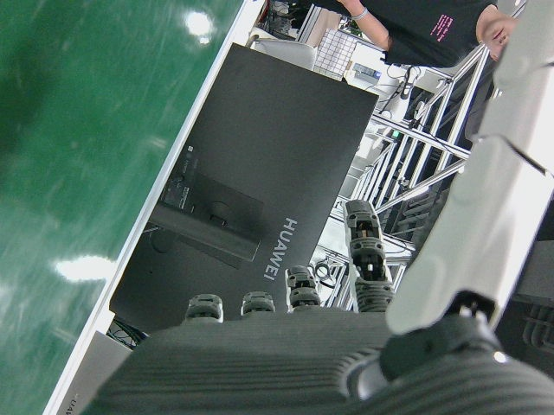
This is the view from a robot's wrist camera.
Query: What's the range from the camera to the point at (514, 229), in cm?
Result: around 6.8cm
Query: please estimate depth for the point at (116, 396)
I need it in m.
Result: around 0.076m
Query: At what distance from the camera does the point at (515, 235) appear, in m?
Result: around 0.068m
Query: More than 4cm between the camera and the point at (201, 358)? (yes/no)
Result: yes
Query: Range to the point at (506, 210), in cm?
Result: around 6.9cm
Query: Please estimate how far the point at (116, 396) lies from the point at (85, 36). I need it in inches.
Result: around 5.0in
